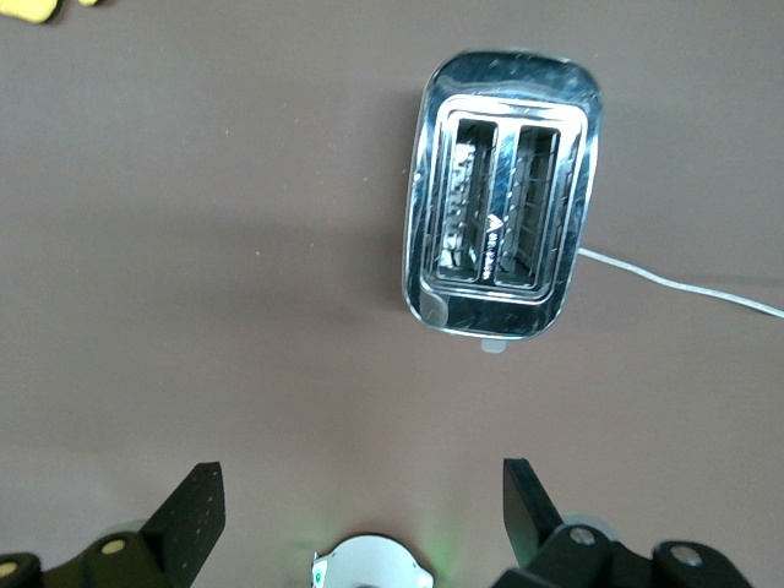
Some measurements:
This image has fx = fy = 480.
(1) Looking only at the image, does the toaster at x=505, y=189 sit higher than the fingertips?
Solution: Yes
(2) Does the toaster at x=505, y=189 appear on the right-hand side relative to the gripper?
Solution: Yes
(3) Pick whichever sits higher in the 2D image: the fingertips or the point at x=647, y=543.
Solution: The fingertips
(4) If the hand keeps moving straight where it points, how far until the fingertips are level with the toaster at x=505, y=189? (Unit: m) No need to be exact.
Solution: 0.26
